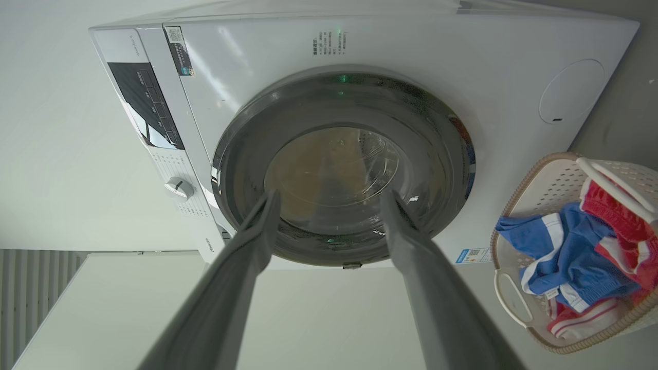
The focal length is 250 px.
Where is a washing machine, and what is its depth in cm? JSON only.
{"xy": [325, 100], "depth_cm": 36.5}
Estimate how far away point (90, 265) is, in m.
1.526
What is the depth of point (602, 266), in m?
0.369
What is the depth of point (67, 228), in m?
1.438
